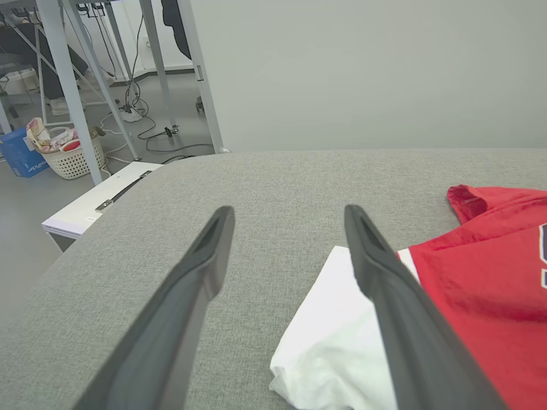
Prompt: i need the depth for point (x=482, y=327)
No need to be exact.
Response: 18 cm or so.

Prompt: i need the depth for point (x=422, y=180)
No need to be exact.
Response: 33 cm or so.

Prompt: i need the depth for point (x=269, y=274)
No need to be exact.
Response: 25 cm or so.

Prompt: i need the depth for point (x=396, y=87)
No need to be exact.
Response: 56 cm or so.

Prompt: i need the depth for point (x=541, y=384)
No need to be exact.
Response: 16 cm or so.

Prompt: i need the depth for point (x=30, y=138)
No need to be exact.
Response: 118 cm or so.

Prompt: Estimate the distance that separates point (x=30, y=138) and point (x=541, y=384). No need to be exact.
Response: I'd say 165 cm.

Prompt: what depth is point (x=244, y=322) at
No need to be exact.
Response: 22 cm from the camera.

